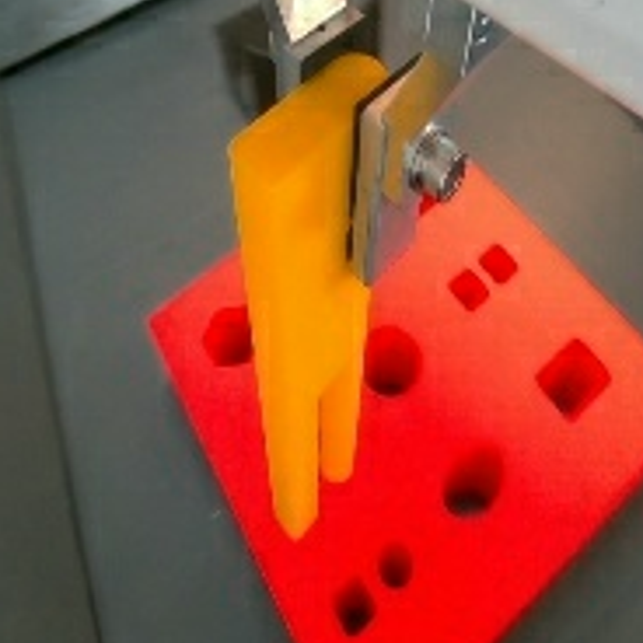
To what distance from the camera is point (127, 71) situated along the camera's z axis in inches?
21.57

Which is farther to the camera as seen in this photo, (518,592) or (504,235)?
(504,235)

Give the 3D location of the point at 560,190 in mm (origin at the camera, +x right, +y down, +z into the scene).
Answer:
(188, -77, 431)

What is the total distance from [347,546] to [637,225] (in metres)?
0.296

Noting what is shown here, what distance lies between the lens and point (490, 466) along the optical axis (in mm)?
297

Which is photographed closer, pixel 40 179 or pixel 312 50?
pixel 312 50

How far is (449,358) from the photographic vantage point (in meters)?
0.316

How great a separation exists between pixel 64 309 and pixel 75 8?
28.6 centimetres

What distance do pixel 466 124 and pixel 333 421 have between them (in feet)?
1.097

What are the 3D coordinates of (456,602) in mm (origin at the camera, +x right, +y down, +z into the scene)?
(64, 100, 258)

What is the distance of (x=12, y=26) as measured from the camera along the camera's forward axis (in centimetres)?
55.2

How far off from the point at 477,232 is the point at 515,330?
6.0 centimetres

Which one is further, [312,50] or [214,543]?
[214,543]

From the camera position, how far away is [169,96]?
1.723ft

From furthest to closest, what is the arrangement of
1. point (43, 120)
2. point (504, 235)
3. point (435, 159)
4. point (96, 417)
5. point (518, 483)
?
1. point (43, 120)
2. point (96, 417)
3. point (504, 235)
4. point (518, 483)
5. point (435, 159)

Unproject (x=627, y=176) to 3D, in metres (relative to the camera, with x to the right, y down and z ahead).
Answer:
(0.240, -0.085, 0.431)

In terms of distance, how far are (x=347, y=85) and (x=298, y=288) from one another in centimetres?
3.8

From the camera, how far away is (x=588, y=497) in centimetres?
27.4

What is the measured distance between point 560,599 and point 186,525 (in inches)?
8.64

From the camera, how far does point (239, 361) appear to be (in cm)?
36.8

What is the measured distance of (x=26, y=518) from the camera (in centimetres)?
31.7

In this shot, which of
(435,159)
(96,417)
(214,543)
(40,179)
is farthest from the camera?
(40,179)

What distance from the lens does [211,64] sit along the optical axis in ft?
1.774
